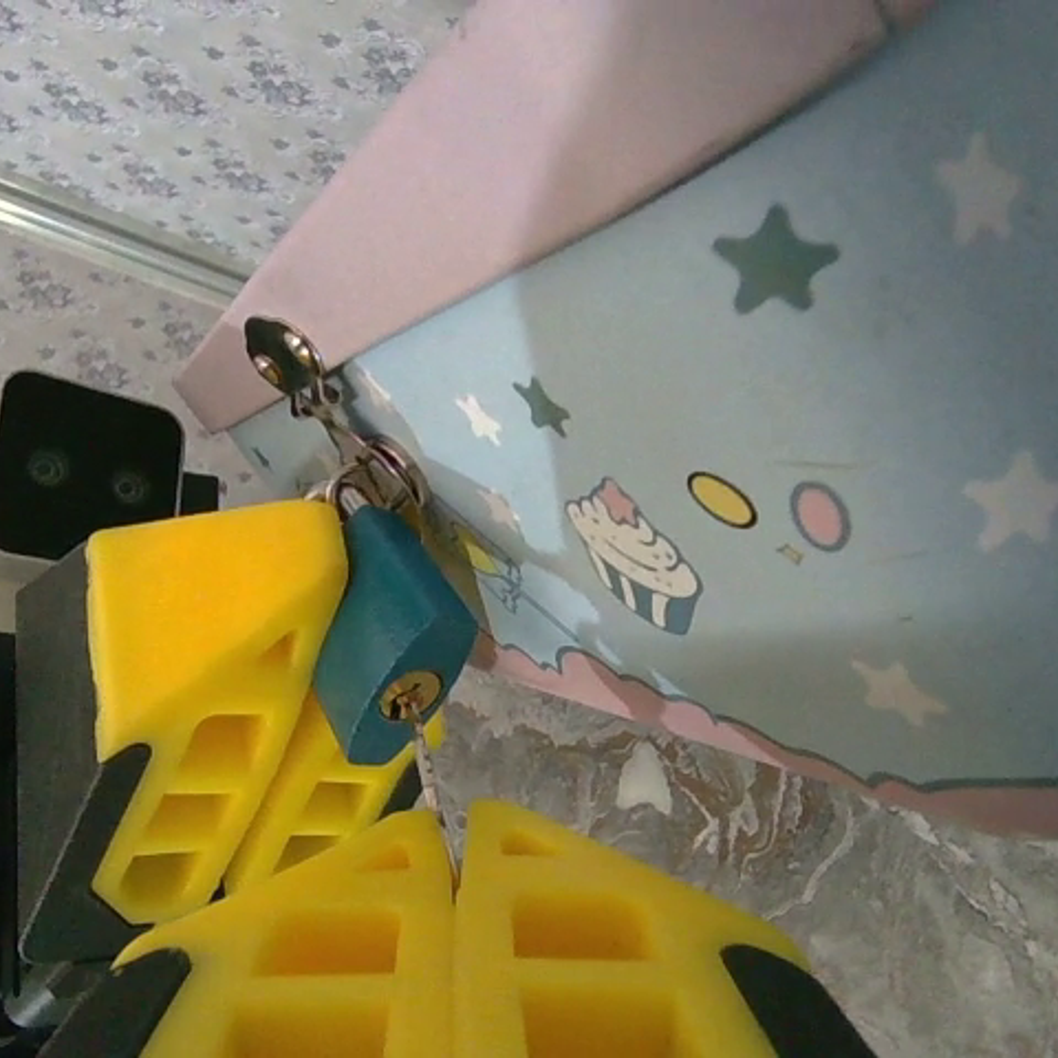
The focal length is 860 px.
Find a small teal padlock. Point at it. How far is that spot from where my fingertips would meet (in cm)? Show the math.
Where the fingertips would meet: pixel (453, 855), depth: about 9.3 cm
Small teal padlock: pixel (400, 640), depth: about 10.6 cm
Forward = object depth - fingertip depth = 10.6 - 9.3 = 1.3 cm
Right of the fingertips: about -0.6 cm
Down from the fingertips: about -2.2 cm
Total distance = sqrt(forward^2 + right^2 + down^2) = sqrt(1.3^2 + (-0.6)^2 + (-2.2)^2) = 2.6 cm
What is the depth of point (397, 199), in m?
0.078
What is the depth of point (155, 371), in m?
0.801
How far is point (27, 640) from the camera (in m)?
0.137
